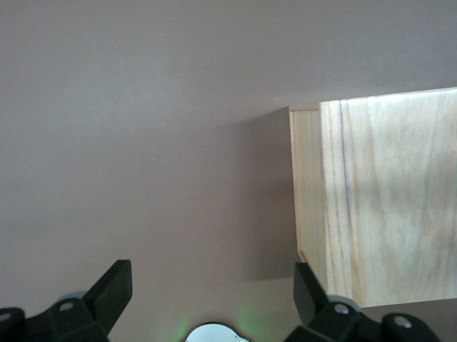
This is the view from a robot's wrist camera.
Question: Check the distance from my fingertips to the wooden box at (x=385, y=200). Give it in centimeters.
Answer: 36.2 centimeters

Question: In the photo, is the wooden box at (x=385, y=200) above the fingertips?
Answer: yes

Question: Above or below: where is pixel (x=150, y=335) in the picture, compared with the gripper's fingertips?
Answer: below

